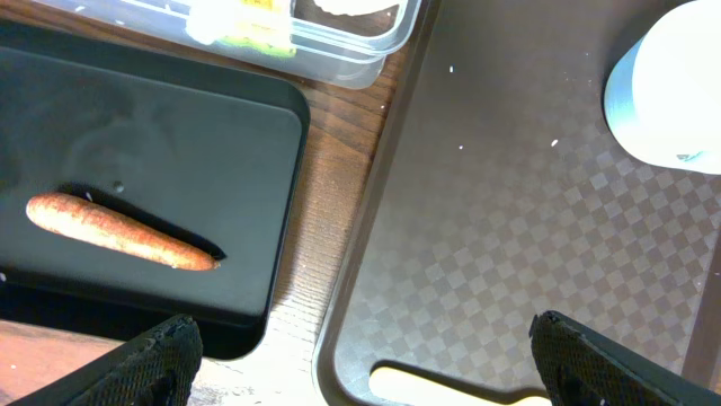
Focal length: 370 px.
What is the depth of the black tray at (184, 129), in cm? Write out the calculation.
True size ~ 20.3 cm
Edges: (99, 334), (158, 54)
Size in the image = sqrt((158 - 99)**2 + (334 - 54)**2) = 286 px
Depth = focal length * true size / size in the image = 370 * 20.3 / 286 = 26.3 cm
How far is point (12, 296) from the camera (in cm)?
25.9
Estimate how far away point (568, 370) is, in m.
0.077
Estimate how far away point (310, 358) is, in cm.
27.8
